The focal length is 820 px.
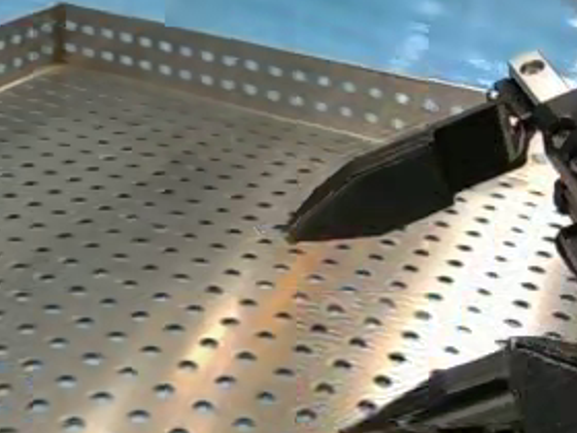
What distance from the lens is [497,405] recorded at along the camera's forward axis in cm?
20.2

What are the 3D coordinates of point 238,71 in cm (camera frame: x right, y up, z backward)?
(-3.0, 8.3, -47.4)

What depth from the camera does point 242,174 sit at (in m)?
0.41

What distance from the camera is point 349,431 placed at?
0.762 feet

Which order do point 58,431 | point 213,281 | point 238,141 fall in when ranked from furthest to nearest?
point 238,141, point 213,281, point 58,431

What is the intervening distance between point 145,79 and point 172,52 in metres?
0.03

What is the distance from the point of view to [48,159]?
39.8cm

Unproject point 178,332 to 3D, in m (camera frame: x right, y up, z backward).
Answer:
(-0.041, -0.044, -0.298)

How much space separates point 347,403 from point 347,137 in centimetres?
21.1

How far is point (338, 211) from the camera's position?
0.27m

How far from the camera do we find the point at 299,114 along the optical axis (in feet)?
1.53

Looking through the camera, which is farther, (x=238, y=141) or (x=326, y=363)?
(x=238, y=141)

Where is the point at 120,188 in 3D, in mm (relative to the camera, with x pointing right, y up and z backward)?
(-80, 13, -381)

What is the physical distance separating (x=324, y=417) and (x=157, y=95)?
0.895 feet

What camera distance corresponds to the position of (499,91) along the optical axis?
23.9 centimetres

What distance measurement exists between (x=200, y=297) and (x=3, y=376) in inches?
3.31

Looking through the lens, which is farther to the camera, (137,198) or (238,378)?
(137,198)

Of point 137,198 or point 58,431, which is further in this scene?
point 137,198

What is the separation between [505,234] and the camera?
0.38m

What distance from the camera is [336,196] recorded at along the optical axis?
0.26m

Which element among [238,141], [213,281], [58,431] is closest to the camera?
[58,431]

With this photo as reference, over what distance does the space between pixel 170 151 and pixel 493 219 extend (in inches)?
6.37

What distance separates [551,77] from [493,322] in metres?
0.12
